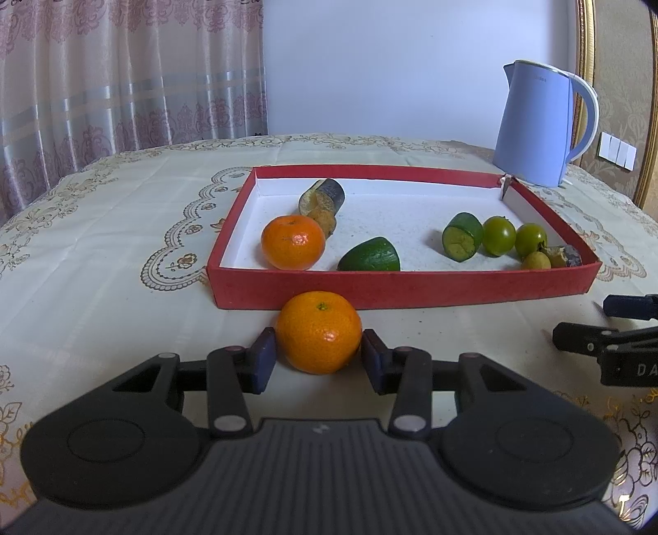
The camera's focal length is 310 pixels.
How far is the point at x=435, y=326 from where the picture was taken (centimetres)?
I'd estimate 17.8 centimeters.
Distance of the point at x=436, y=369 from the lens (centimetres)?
Looks like 9.3 centimeters.
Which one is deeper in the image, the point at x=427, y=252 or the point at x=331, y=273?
It would be the point at x=427, y=252.
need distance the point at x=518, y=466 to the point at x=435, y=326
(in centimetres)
The distance is about 14.2 centimeters.
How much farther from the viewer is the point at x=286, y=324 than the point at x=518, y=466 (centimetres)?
9.6 centimeters behind.
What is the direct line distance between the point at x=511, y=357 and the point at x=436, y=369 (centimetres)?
Somewhere around 10.1 centimeters.
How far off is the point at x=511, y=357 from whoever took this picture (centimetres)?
15.4 centimeters or so.
